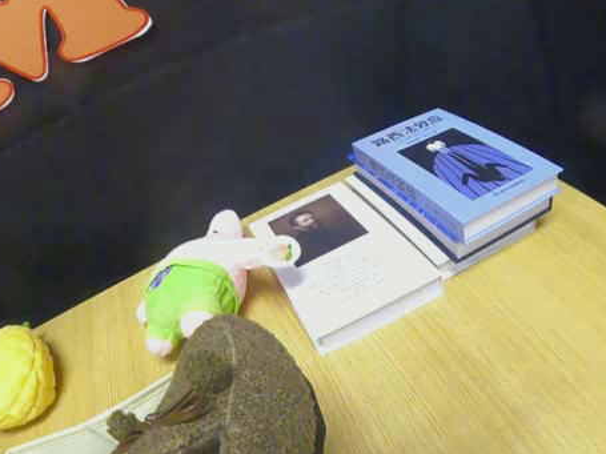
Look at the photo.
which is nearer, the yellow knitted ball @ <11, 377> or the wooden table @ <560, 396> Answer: The wooden table, it seems.
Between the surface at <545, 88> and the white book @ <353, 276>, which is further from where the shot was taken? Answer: The surface at <545, 88> is the more distant one.
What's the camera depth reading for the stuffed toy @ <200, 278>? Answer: It's about 45.4 cm away.
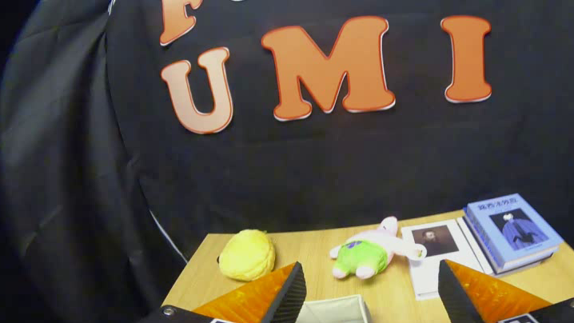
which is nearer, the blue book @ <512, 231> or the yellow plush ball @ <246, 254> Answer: The blue book, it seems.
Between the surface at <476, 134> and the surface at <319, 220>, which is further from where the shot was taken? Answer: The surface at <319, 220> is the more distant one.
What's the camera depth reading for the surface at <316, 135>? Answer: It's about 78.4 cm away.
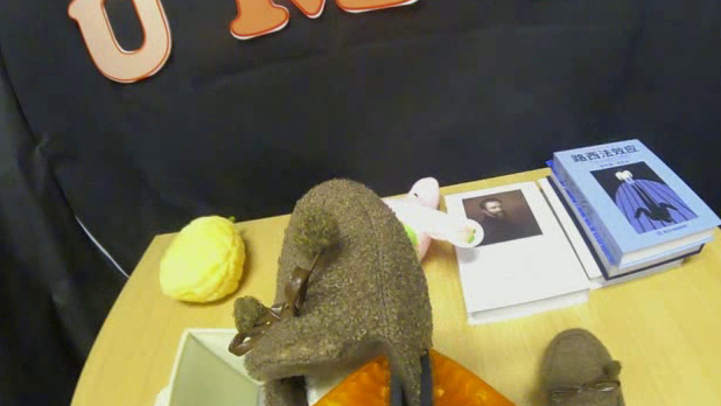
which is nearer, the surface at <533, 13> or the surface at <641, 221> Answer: The surface at <641, 221>, it seems.
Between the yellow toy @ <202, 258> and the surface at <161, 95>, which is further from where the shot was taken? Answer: The surface at <161, 95> is the more distant one.
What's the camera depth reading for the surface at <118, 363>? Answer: It's about 49.7 cm away.
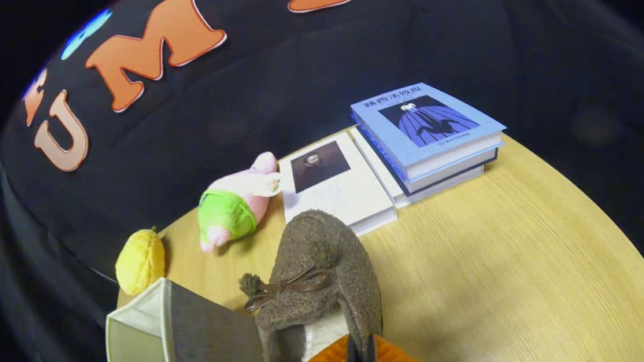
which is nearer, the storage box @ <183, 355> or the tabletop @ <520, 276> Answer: The storage box, it seems.
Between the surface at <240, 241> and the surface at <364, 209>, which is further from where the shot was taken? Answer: The surface at <240, 241> is the more distant one.
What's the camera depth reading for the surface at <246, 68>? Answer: It's about 56.3 cm away.
